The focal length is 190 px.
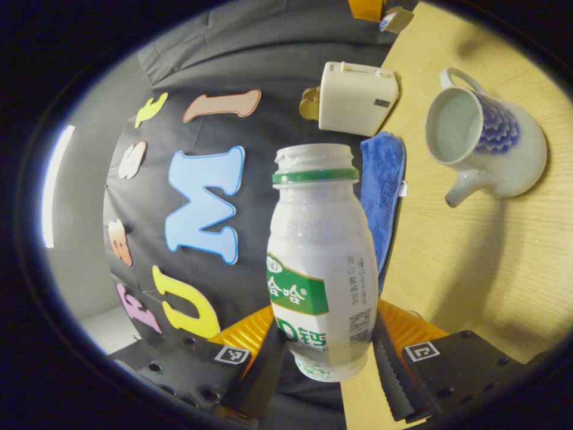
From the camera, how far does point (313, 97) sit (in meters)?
0.394

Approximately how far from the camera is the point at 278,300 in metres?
0.086

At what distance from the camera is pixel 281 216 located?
0.083 metres

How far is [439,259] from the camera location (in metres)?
0.150

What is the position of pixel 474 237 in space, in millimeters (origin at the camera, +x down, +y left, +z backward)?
(22, -159, -102)

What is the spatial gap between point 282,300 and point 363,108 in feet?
1.394

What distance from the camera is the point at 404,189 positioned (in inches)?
9.93

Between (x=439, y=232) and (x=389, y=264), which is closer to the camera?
(x=439, y=232)

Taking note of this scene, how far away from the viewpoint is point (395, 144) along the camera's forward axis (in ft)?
0.876

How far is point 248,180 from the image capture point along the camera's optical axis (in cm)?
55.0

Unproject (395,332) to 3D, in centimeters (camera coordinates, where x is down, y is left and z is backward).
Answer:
(7.1, -5.3, -7.0)

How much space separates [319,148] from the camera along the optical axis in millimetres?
74

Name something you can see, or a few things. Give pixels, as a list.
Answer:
- uncapped water bottle (322, 263)
- open teapot (480, 140)

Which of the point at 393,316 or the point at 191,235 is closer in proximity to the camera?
the point at 393,316

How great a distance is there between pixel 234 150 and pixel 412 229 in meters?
0.541

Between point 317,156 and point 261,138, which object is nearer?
point 317,156

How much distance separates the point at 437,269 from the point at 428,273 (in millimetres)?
18
